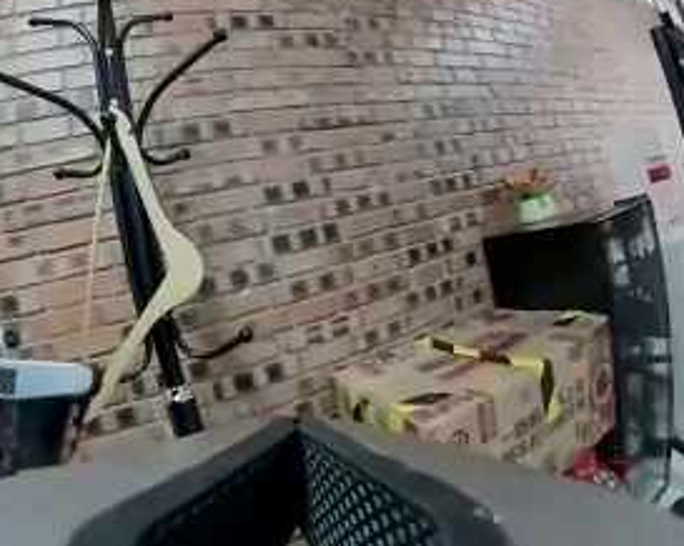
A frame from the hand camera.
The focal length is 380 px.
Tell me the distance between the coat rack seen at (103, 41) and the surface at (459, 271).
1076 millimetres

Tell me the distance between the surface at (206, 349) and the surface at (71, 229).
404 millimetres

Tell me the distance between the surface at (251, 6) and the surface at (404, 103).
527 millimetres

